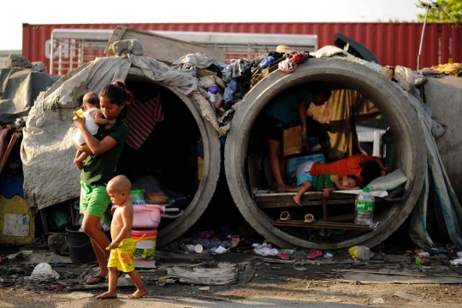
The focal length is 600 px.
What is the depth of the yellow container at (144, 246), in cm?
628.1
